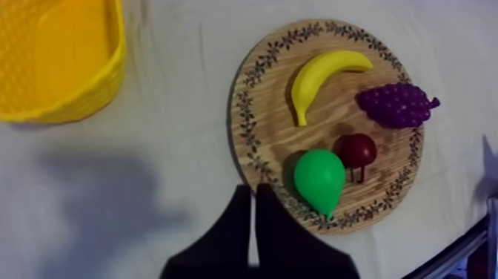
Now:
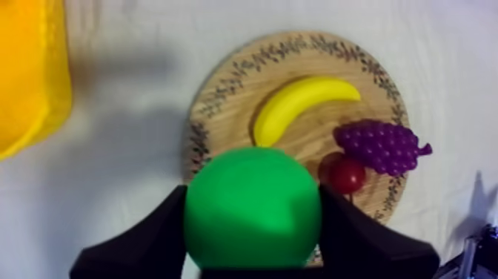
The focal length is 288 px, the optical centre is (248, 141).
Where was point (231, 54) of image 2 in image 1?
[265, 37]
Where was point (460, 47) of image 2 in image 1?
[444, 29]
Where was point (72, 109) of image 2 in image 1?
[120, 89]
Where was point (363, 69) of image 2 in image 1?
[369, 46]
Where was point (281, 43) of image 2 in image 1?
[303, 28]
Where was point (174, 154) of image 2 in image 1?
[222, 122]
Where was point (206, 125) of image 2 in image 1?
[250, 93]
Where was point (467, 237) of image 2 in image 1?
[488, 196]
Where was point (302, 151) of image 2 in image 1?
[332, 114]
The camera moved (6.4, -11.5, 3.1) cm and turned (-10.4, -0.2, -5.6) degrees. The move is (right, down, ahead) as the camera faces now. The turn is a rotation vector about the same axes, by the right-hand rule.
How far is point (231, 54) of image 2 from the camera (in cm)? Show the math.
Same point in image 1: (265, 37)
Lens distortion: too large to triangulate
Depth: about 34.6 cm
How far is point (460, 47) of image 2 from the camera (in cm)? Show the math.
Same point in image 1: (444, 29)
Lens distortion: too large to triangulate
Depth: about 41.6 cm
